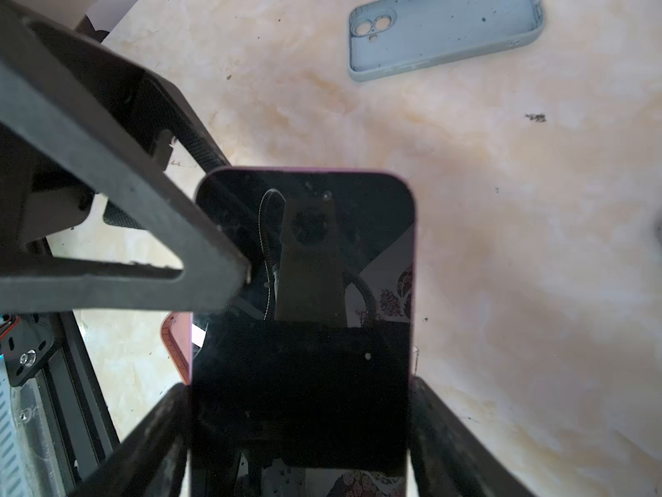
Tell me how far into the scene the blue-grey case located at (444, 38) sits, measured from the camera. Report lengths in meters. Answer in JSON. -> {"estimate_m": 0.246}
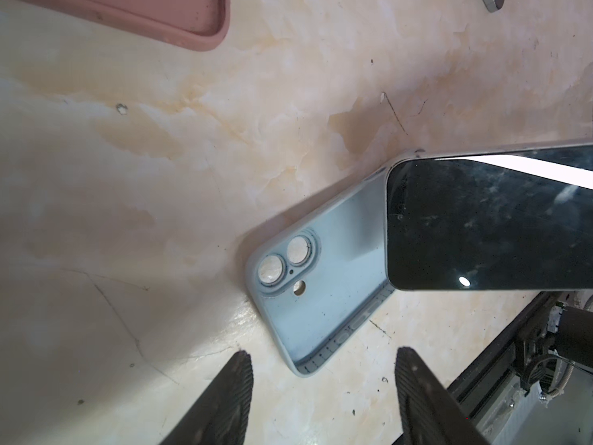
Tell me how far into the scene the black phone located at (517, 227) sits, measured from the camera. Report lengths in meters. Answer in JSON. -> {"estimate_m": 0.115}
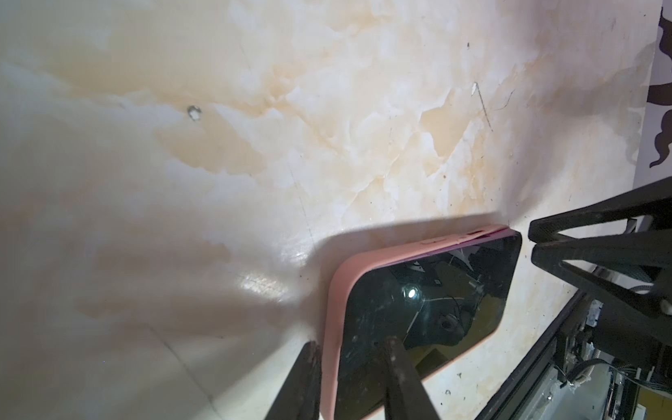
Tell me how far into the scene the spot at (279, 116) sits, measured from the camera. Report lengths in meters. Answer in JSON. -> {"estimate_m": 0.091}
